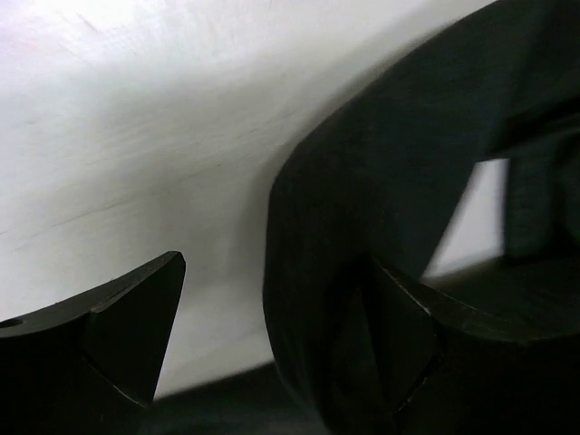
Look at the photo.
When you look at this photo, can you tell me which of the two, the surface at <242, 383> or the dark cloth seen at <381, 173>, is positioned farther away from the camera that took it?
surface at <242, 383>
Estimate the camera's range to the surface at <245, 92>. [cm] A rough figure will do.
17
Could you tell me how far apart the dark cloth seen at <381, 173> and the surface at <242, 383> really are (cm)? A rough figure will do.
17
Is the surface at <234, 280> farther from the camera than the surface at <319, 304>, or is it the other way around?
surface at <234, 280>
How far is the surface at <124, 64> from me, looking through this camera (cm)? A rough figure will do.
15
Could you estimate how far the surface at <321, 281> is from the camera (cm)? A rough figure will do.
16
